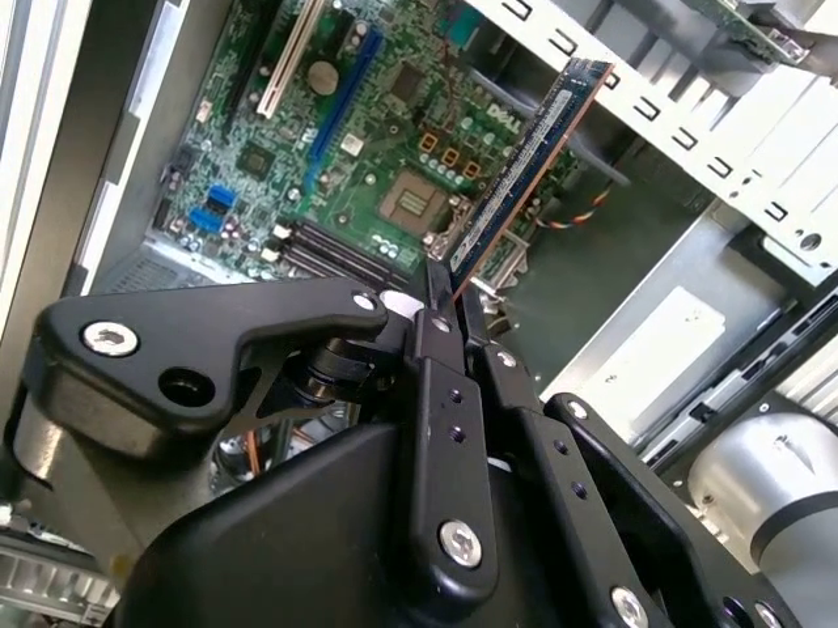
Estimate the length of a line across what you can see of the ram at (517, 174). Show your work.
Real size ≈ 6.8 cm
Edges: (450, 278), (593, 60)
Size in pixels = √((593 − 450)² + (278 − 60)²) = 261 px
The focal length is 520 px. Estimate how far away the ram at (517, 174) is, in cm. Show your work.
Distance = focal length × real size ÷ size in pixels = 520 × 6.8 ÷ 261 = 13.5 cm
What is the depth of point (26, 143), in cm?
19.6
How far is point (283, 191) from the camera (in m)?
0.375
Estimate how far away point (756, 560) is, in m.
0.473
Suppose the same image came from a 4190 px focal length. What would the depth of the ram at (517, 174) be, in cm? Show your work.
Distance = focal length × real size ÷ size in pixels = 4190 × 6.8 ÷ 261 = 109.2 cm
